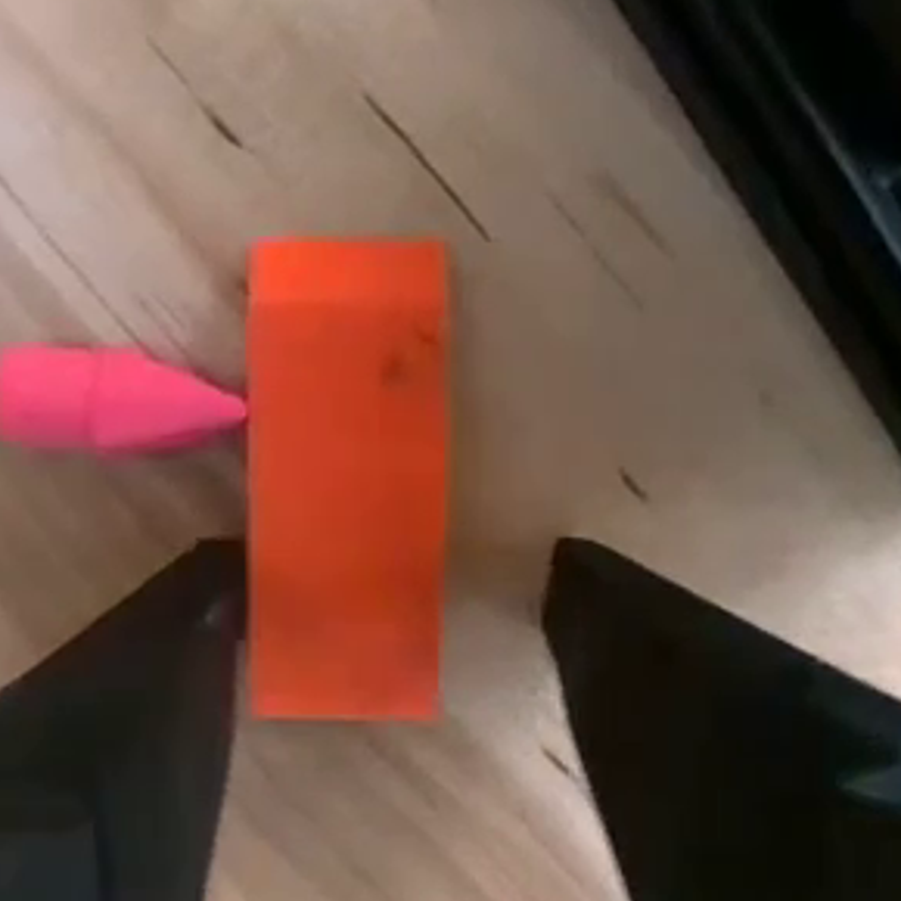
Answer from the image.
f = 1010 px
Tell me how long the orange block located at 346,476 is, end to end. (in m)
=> 0.049 meters.
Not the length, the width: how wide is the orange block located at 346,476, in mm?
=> 20 millimeters.
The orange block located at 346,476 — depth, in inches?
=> 3.9 inches.
